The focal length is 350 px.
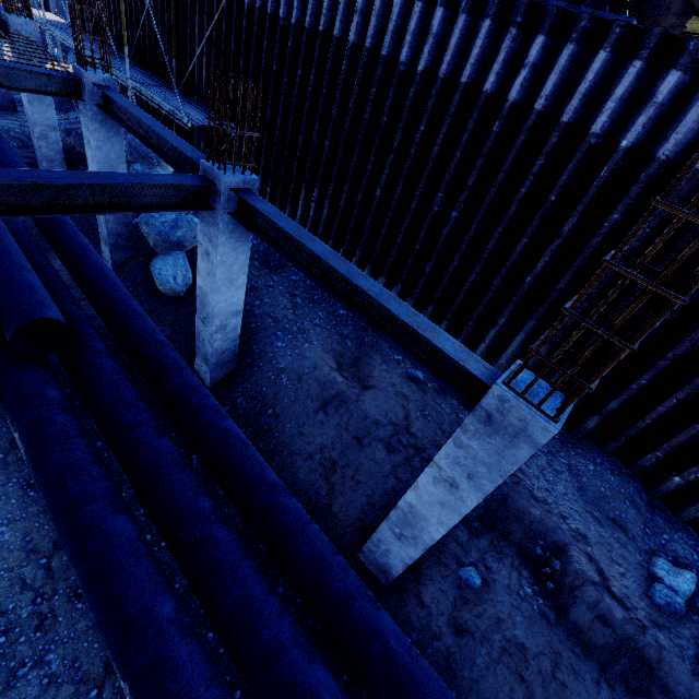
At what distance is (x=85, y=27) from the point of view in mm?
15914

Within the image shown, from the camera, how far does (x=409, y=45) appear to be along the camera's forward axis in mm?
6867

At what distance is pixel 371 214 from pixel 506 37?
396 cm

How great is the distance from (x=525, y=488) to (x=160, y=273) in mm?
8961

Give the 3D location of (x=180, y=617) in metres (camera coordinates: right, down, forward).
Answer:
(-1.70, 2.70, 3.52)

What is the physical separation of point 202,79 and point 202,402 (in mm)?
11911

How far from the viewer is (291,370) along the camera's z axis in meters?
7.44

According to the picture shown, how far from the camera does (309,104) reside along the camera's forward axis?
29.2ft

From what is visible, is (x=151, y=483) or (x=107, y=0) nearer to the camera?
(x=151, y=483)

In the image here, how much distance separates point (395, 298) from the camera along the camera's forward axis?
157 inches

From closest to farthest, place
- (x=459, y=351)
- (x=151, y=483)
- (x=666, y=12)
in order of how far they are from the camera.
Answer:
1. (x=459, y=351)
2. (x=151, y=483)
3. (x=666, y=12)

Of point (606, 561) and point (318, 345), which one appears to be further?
point (318, 345)

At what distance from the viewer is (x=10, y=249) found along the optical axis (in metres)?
5.72

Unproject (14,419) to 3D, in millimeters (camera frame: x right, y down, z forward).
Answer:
(-4310, 907, 4500)

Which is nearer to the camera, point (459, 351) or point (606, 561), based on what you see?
point (459, 351)

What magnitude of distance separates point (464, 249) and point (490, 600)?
20.4 ft

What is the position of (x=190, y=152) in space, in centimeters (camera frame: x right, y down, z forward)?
(-256, -318, 563)

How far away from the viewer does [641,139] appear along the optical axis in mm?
5176

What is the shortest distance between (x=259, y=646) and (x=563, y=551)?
15.4 ft

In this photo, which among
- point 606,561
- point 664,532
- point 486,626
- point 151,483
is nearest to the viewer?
point 151,483

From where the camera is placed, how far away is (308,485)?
6.30m

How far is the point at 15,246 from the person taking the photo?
596 centimetres

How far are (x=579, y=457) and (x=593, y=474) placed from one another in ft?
1.19
